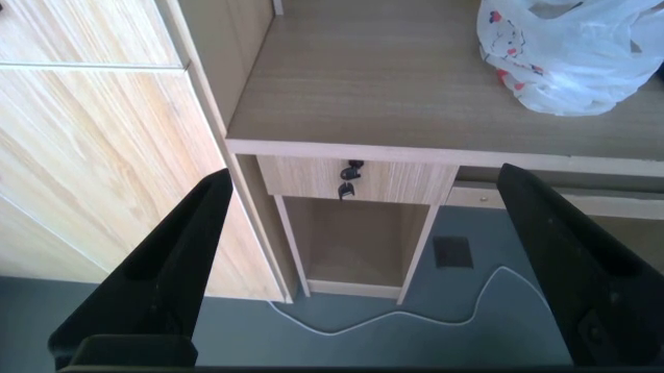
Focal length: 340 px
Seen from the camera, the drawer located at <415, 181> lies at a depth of 52 cm.
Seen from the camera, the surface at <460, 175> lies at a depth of 53 cm.
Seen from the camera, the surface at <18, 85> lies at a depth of 45 cm.
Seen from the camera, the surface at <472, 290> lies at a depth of 107 cm.
